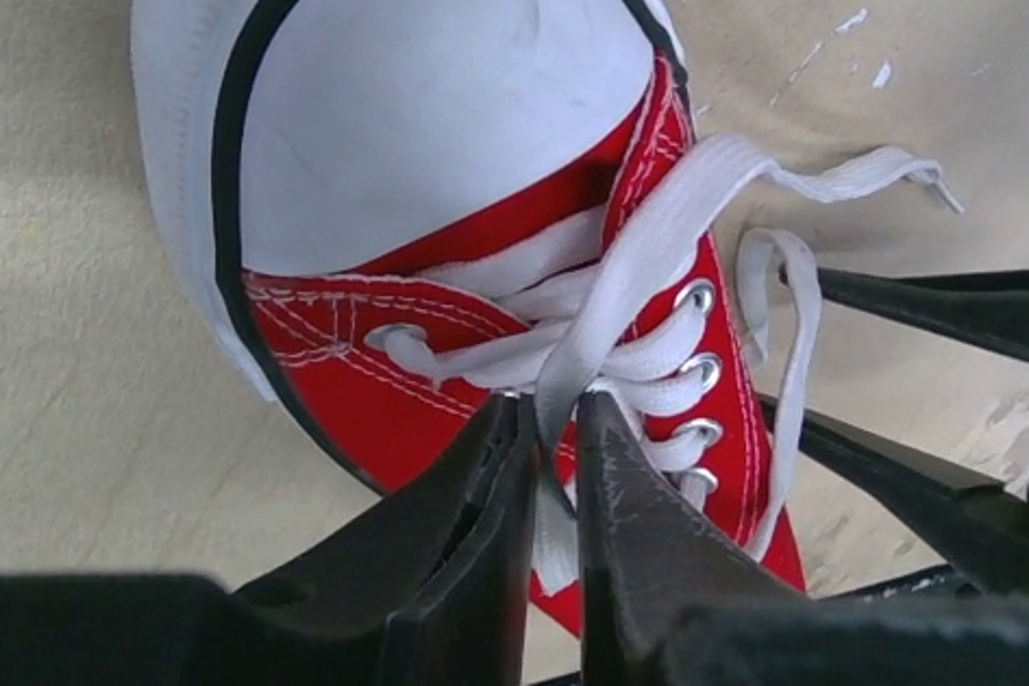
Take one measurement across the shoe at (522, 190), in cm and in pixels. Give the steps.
Real span ~ 8.8 cm
Edges: (315, 436), (669, 17)
Apparent span = sqrt((669 - 315)**2 + (436 - 17)**2) = 549 px
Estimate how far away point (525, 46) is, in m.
0.120
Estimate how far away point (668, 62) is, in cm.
14.2
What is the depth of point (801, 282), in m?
0.218
